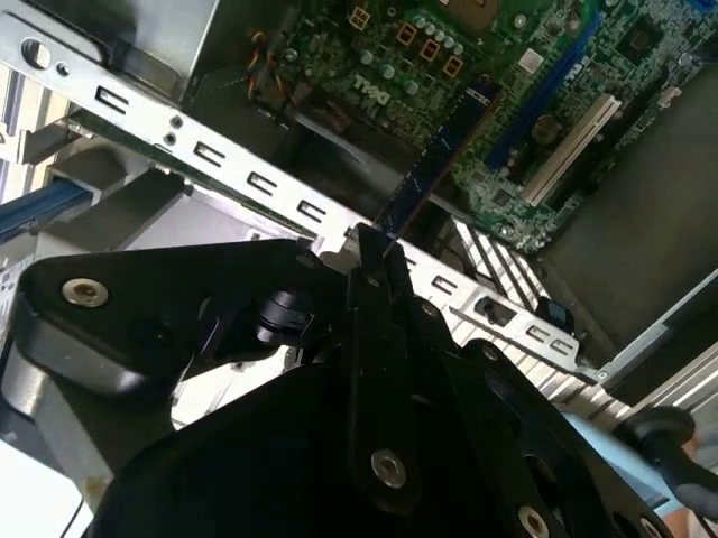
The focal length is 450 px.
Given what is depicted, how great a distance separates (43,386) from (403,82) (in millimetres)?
285

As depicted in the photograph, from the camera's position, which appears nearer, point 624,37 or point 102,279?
point 102,279

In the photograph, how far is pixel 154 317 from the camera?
74 mm

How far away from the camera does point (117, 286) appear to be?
0.076 metres

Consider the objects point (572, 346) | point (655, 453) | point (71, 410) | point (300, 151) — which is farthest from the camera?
point (655, 453)

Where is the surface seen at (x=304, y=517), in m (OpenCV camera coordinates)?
(-0.007, 0.034, 0.059)

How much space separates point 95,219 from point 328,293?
0.201 meters

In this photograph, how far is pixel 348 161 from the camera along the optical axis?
18.6 cm

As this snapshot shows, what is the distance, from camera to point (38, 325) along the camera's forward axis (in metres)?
0.065

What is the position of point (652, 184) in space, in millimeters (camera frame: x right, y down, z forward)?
(194, -55, 290)

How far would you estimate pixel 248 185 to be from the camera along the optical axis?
0.173 metres

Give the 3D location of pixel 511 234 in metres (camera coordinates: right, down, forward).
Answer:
(0.122, -0.027, 0.352)

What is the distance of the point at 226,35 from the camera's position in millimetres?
182

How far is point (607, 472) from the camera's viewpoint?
88mm

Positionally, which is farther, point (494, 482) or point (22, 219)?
point (22, 219)

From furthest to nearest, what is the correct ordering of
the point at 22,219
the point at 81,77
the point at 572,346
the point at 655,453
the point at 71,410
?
the point at 655,453 > the point at 22,219 > the point at 572,346 > the point at 81,77 > the point at 71,410

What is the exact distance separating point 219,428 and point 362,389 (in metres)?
0.024

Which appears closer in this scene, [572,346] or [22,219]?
[572,346]

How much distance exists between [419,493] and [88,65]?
0.564 feet

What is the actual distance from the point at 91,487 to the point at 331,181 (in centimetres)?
14.7

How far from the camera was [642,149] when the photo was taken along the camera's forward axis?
0.310 m

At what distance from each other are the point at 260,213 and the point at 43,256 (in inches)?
4.56

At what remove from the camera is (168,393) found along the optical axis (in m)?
0.070
